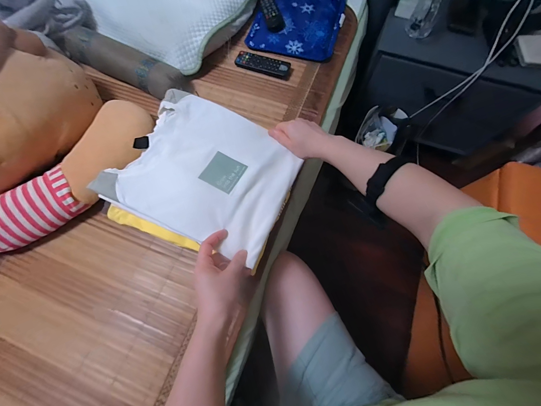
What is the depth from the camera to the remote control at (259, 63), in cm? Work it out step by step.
Edge pixels: (235, 58), (290, 72)
Actual size parallel to the image plane ~ 15.1 cm
Apparent size = sqrt((290 - 235)**2 + (72 - 58)**2) = 57 px
Focal length ~ 240 px
Depth = focal length * actual size / apparent size = 240 * 15.1 / 57 = 63.6 cm
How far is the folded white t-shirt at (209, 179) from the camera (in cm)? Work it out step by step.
Edge pixels: (89, 184), (258, 259)
Actual size parallel to the image plane ~ 33.1 cm
Apparent size = sqrt((258 - 89)**2 + (259 - 184)**2) = 185 px
Depth = focal length * actual size / apparent size = 240 * 33.1 / 185 = 42.9 cm
